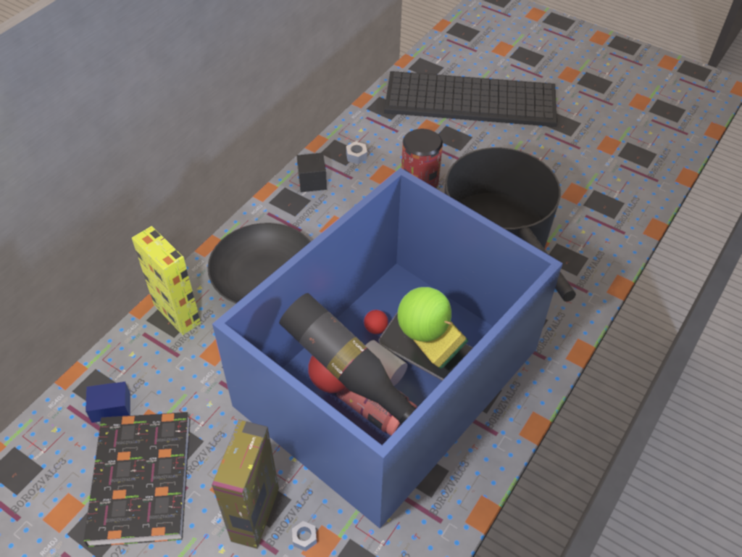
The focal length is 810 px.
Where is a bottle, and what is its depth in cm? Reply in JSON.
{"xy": [343, 355], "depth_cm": 109.8}
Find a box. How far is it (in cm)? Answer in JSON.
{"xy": [167, 279], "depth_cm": 122.7}
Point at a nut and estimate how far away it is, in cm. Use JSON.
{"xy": [300, 529], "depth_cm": 112.7}
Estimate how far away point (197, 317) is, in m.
1.340
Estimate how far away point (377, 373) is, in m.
1.099
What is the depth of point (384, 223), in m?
1.315
